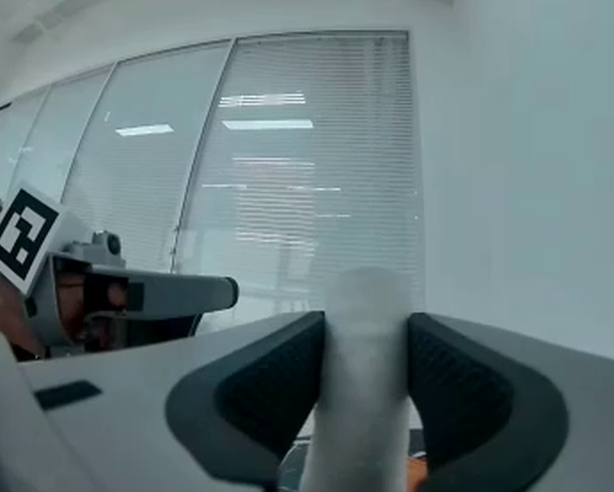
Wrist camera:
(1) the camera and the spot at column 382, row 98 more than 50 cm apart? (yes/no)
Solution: Yes.
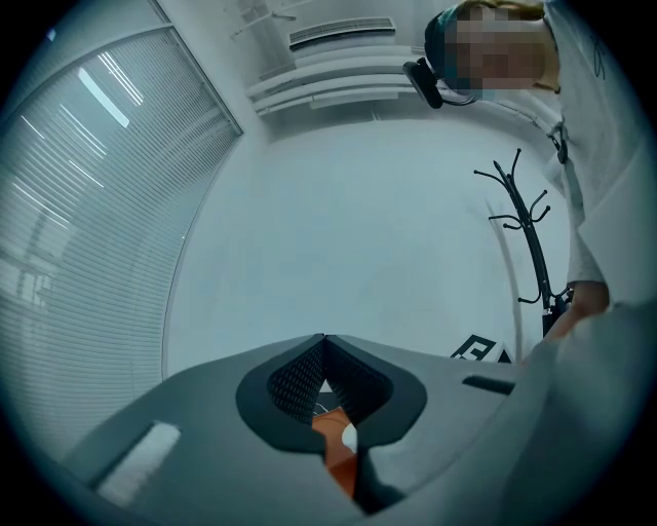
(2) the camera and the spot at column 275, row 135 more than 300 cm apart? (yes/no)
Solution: No.
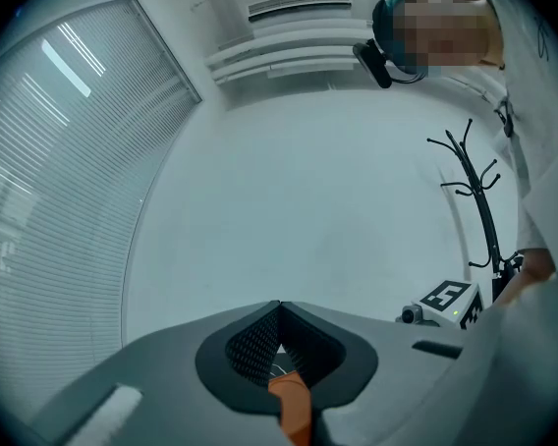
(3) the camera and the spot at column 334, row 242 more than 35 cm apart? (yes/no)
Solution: Yes.
